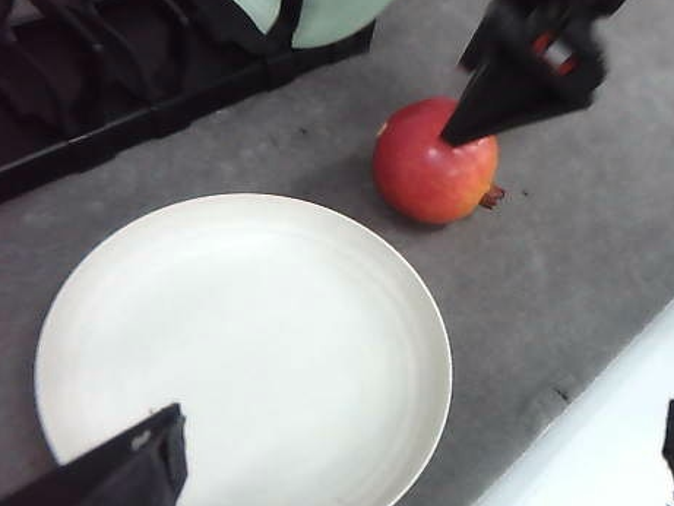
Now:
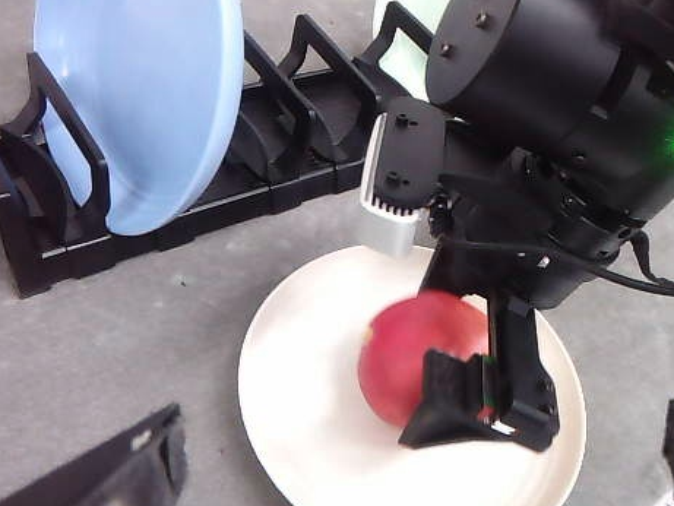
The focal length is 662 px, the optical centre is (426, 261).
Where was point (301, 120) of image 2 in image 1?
[90, 57]
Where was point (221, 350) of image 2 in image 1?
[22, 348]
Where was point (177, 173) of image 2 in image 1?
out of view
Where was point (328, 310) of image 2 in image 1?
[153, 282]
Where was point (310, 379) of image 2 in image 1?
[135, 366]
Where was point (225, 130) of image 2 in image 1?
out of view
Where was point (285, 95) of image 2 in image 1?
[68, 28]
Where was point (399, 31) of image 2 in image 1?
out of view
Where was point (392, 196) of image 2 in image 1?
moved
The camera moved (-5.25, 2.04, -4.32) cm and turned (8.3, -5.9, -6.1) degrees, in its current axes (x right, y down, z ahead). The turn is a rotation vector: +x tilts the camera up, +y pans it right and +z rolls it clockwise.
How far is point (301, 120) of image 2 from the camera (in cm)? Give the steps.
In image 1: (90, 57)
Lens distortion: small
Without the rotation = (90, 57) rotated by (-8.3, 5.9, 6.1) degrees = (198, 136)
Disparity in x = 198 - 301 = -103 px
Pixels from centre = 198 - 426 = -228 px
Depth = (focal length × move right - pixels from centre × move ahead) / disparity = (662 × (-5.25) - (-228) × (-4.32)) / (-103) = (-3475.5 - 984.96) / (-103) = -4460.46 / (-103) = 43.3 cm
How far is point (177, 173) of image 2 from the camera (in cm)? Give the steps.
In image 1: out of view, so can't triangulate
Depth by eye ≈ 37.9 cm
